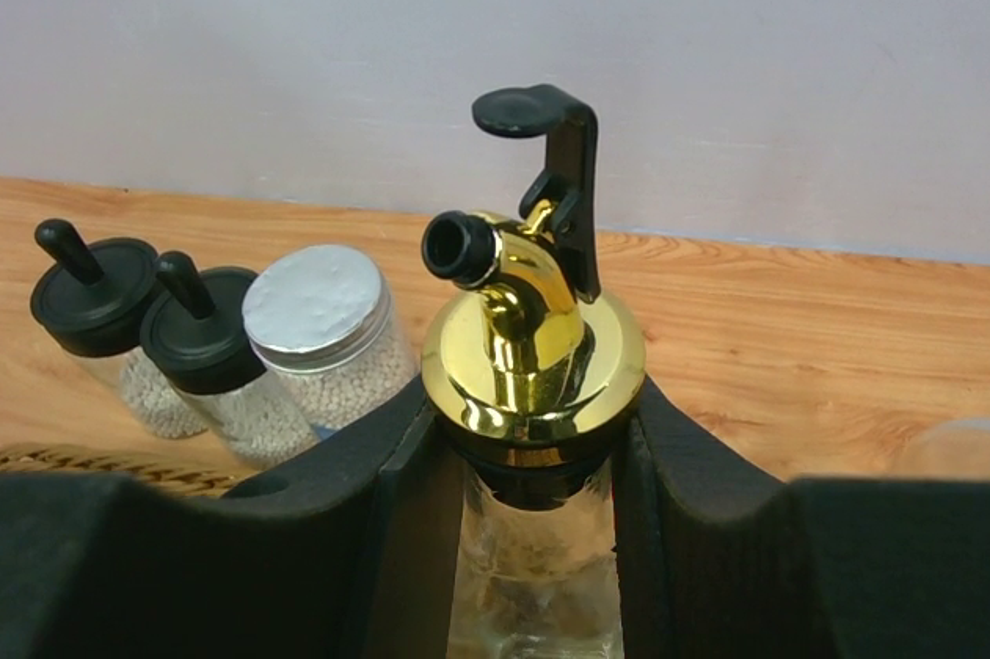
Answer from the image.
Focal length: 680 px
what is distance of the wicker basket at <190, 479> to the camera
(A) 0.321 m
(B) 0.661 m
A
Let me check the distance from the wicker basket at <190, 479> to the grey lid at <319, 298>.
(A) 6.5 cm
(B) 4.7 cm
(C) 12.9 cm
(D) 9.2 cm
C
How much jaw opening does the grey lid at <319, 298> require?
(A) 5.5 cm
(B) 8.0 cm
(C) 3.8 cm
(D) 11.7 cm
A
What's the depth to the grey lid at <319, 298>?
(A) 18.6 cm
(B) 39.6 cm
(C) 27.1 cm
C
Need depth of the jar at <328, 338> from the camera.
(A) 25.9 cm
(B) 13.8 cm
A
